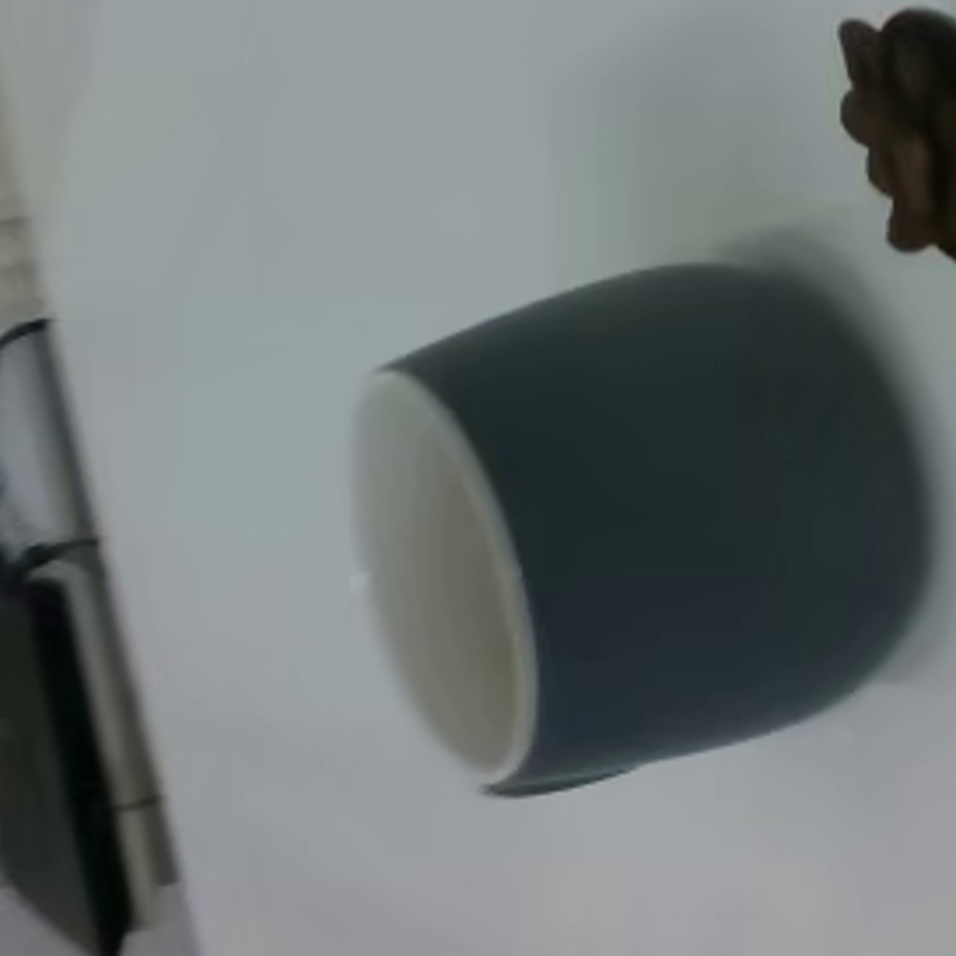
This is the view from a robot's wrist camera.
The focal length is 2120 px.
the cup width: 10.8 centimeters
